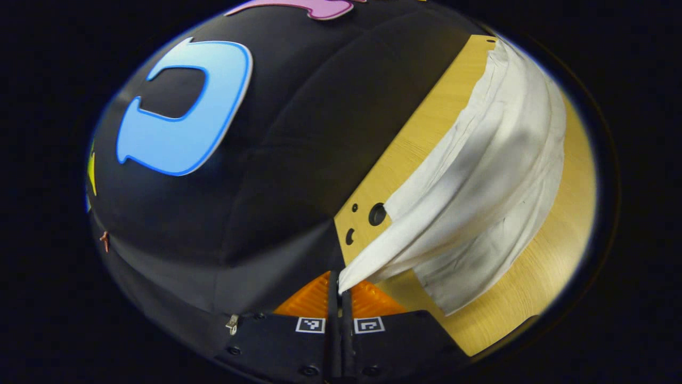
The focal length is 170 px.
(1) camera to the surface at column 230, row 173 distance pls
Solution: about 26.9 centimetres
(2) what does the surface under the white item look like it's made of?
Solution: it looks like light wood or a wood-grain laminate.
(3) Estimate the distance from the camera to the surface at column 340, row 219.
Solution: about 47.6 centimetres
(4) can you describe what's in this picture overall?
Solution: a fisheye view from a gripper shows a white piece of fabric bunched up on a light wood-grain surface. to the left is a large black surface with colorful shapes on it, including a light blue one that looks like a letter. at the bottom are the gripper's dark jaws with orange parts and small square black and white markers.
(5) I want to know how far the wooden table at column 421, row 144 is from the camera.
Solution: about 32.2 centimetres
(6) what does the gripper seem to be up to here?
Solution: handling a piece of white fabric
